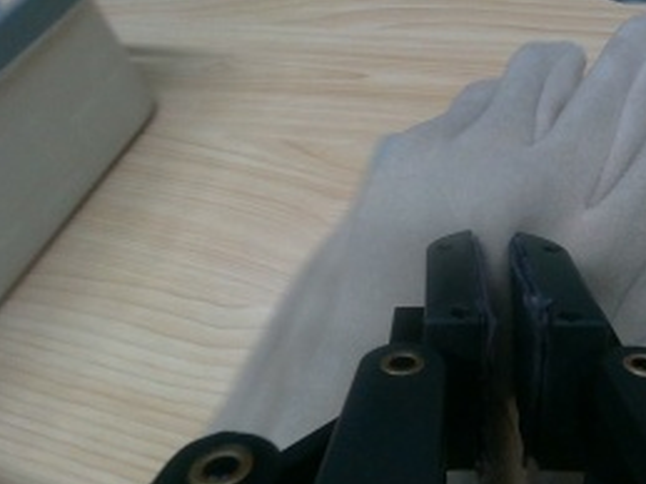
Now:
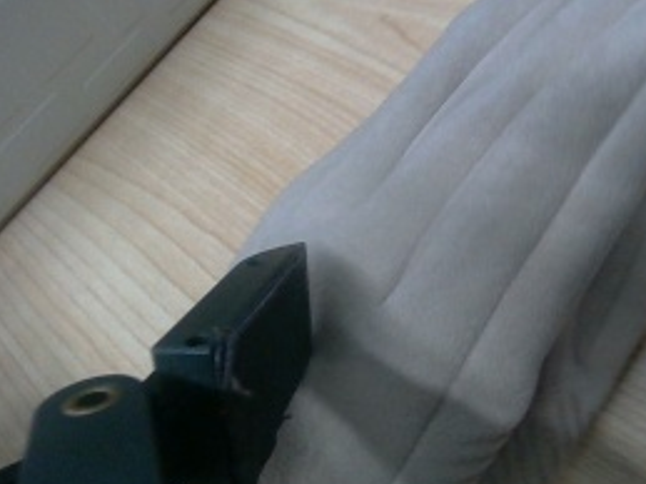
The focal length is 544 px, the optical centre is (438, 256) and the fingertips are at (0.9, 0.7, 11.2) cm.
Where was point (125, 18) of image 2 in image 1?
[71, 160]
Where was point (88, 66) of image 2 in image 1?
[43, 199]
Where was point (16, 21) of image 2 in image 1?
out of view
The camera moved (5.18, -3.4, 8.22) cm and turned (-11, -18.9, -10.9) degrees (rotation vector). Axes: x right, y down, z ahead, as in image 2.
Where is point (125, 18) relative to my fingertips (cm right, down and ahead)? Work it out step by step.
In image 1: (71, 160)
Lens distortion: small
Without the rotation = (71, 160) rotated by (11, 18.9, 10.9) degrees = (308, 22)
Shift in x = 308 - 125 = 183 px
Pixels from centre = 308 - 438 = -130 px
Depth = (focal length * move right - pixels from centre * move ahead) / shift = (544 * 5.18 - (-130) * 8.22) / 183 = (2817.92 - (-1068.6)) / 183 = 3886.52 / 183 = 21.2 cm
Right of the camera ~ -12.3 cm
Down from the camera ~ -9.4 cm
From the fingertips = (right, down, depth) - fingertips = (-12.3, -9.4, 21.2) - (0.9, 0.7, 11.2) = (-13.2, -10.1, 10.0) cm
Between the fingers? no
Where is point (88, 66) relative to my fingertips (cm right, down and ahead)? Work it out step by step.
In image 1: (43, 199)
Lens distortion: small
Without the rotation = (43, 199) rotated by (11, 18.9, 10.9) degrees = (283, 56)
Shift in x = 283 - 88 = 195 px
Pixels from centre = 283 - 438 = -155 px
Depth = (focal length * move right - pixels from centre * move ahead) / shift = (544 * 5.18 - (-155) * 8.22) / 195 = (2817.92 - (-1274.1)) / 195 = 4092.02 / 195 = 21.0 cm
Right of the camera = (x - centre x) * depth / focal length = (88 - 438) * 21.0 / 544 = -13.5 cm
Down from the camera = (y - centre y) * depth / focal length = (66 - 256) * 21.0 / 544 = -7.3 cm
From the fingertips = (right, down, depth) - fingertips = (-13.5, -7.3, 21.0) - (0.9, 0.7, 11.2) = (-14.4, -8.0, 9.8) cm
Between the fingers? no
